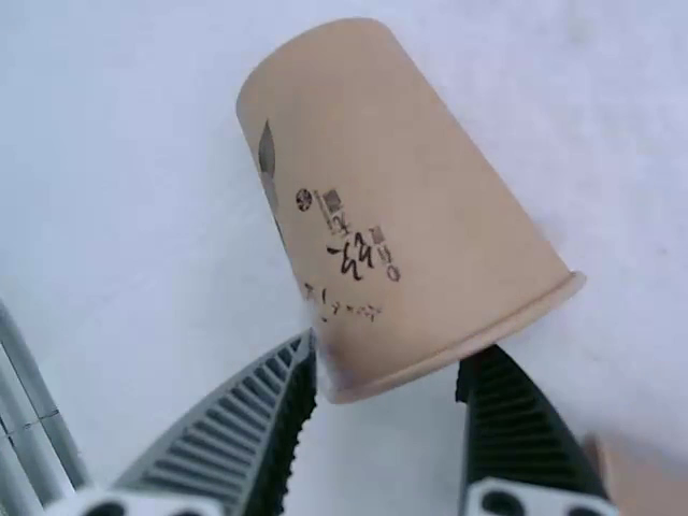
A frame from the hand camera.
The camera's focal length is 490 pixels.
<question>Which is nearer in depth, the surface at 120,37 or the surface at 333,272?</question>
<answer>The surface at 333,272.</answer>
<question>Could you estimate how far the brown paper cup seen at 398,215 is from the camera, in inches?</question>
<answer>4.5 inches.</answer>
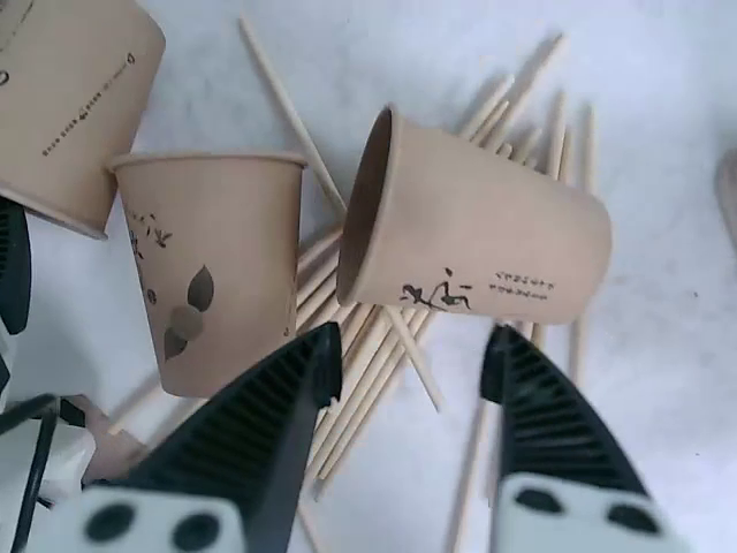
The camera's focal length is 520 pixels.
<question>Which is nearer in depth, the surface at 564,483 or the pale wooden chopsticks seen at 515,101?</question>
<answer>The surface at 564,483.</answer>
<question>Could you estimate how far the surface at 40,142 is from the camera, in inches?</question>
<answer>6.7 inches.</answer>
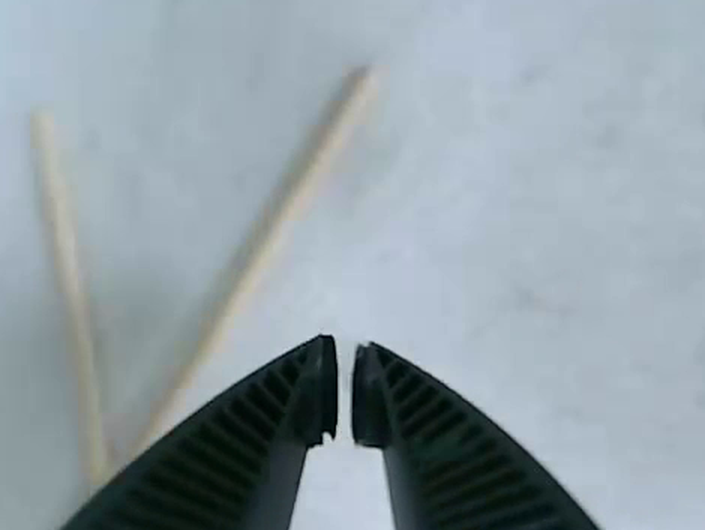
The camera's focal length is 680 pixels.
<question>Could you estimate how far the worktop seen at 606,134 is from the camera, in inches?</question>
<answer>7.3 inches.</answer>
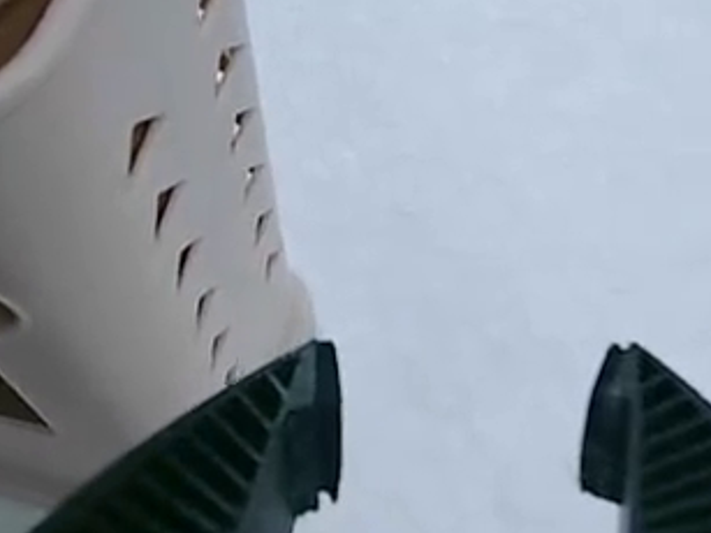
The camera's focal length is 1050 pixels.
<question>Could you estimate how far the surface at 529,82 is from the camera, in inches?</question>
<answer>11.5 inches.</answer>
